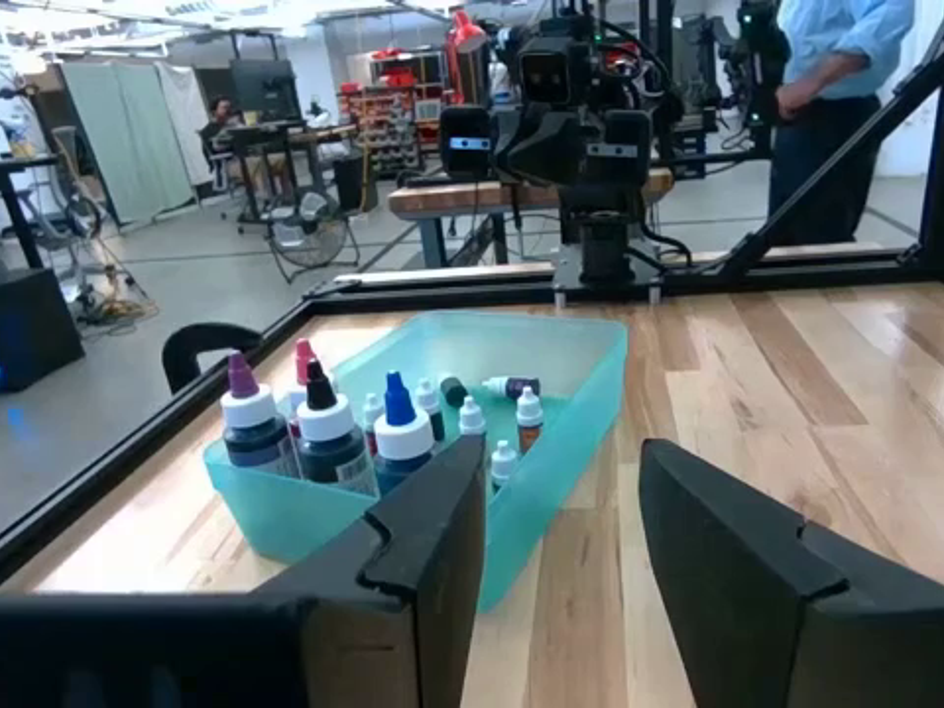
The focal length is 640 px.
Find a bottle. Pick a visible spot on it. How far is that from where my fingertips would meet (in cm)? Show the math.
Where the fingertips would meet: at (574, 471), depth ≈ 11.0 cm
Bottle: at (256, 439), depth ≈ 35.0 cm
Ahead = object depth - fingertip depth = 35.0 - 11.0 = 24.0 cm
Right of the fingertips ≈ -15.3 cm
Down from the fingertips ≈ 2.5 cm
Distance = √(ahead² + right² + down²) = √(24.0² + (-15.3)² + 2.5²) = 28.6 cm
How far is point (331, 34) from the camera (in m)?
4.42
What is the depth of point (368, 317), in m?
0.78
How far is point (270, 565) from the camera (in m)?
0.37
